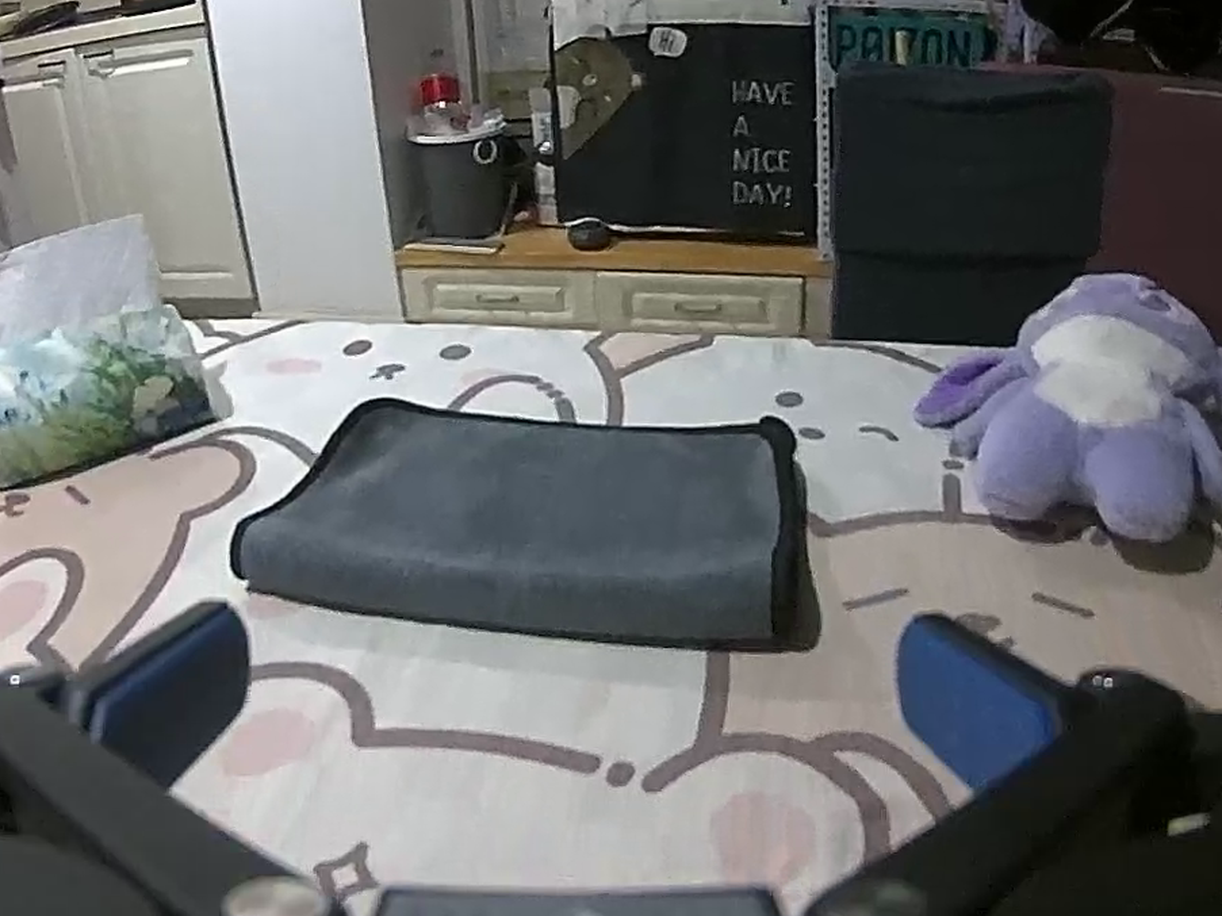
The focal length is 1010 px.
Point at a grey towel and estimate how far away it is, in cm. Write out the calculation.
Location: (475, 520)
Edges: (263, 511), (801, 535)
Apparent size = √((801 − 263)² + (535 − 511)²) = 539 px
True size ≈ 29.8 cm
Depth = focal length × true size ÷ apparent size = 1010 × 29.8 ÷ 539 = 55.8 cm
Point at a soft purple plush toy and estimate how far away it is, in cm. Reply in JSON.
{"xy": [1099, 403], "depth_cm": 51.2}
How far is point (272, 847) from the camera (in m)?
0.374
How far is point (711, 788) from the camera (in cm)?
39.4
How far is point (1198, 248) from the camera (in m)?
1.715
